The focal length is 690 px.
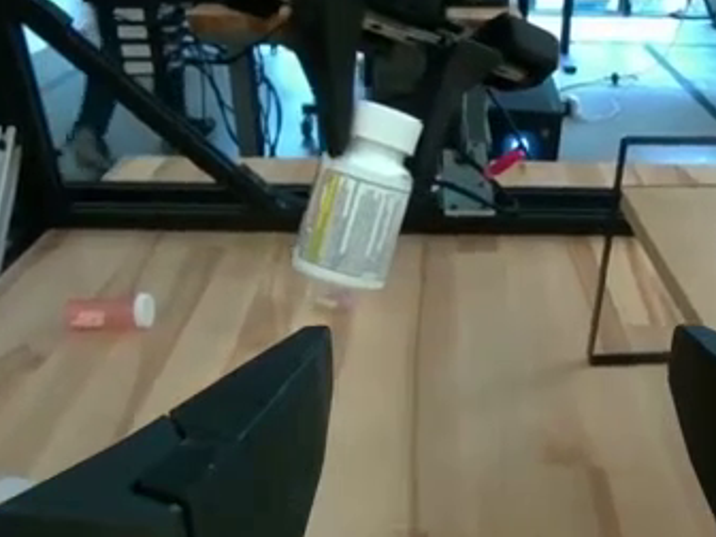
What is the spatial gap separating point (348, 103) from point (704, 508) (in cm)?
30.6

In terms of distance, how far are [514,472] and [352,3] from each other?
286mm

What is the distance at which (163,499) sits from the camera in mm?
61

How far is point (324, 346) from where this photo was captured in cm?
10.1

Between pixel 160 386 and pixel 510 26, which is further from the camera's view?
pixel 160 386

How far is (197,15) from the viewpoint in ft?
5.24

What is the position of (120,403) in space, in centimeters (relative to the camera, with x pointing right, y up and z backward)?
(-15.9, -9.2, -50.1)

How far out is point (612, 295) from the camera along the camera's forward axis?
1.875 ft

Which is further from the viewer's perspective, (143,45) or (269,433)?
(143,45)

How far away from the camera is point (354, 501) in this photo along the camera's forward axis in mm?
413

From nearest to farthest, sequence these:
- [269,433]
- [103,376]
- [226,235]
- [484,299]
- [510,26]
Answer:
[269,433], [510,26], [103,376], [484,299], [226,235]

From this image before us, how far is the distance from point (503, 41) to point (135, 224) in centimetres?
46.4

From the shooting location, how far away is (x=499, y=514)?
39.6 centimetres

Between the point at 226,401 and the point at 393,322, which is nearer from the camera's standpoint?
the point at 226,401

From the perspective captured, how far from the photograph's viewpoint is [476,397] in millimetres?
481

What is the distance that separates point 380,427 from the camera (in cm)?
46.4

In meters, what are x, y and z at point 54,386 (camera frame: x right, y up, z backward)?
(-0.210, -0.082, -0.521)

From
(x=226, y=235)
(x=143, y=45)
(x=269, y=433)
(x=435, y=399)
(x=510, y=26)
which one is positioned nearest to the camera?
(x=269, y=433)

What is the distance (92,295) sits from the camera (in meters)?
0.62

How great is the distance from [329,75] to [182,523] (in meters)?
0.30

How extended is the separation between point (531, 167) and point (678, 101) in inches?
114.63

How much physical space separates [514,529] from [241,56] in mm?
1456

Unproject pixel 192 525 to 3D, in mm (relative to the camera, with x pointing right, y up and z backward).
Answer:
(-14, -22, -63)
